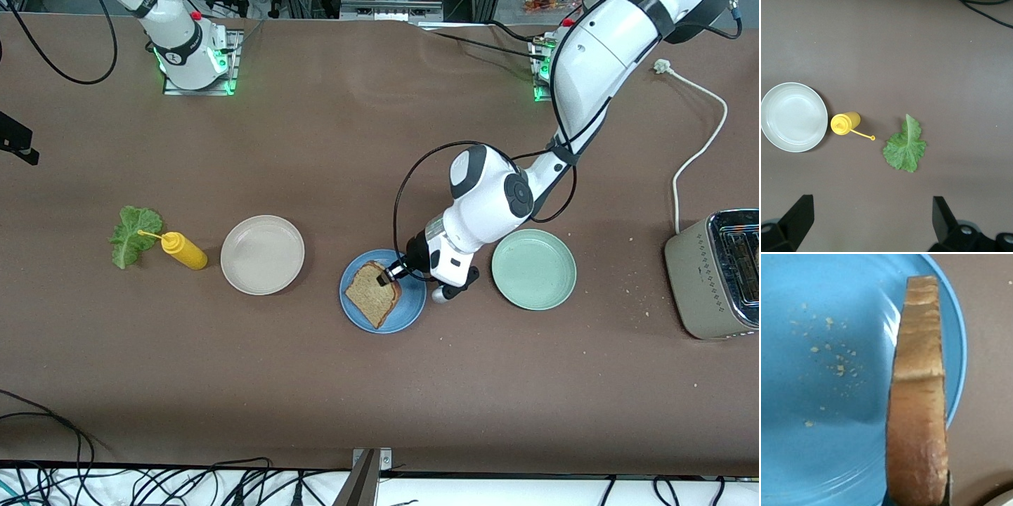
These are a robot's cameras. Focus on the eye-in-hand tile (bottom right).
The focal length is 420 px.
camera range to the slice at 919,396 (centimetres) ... 12.7
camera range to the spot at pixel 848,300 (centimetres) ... 24.7
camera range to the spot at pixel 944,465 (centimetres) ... 12.5
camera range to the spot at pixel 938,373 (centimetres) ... 13.2
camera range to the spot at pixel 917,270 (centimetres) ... 24.4
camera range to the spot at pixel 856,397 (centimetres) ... 27.5
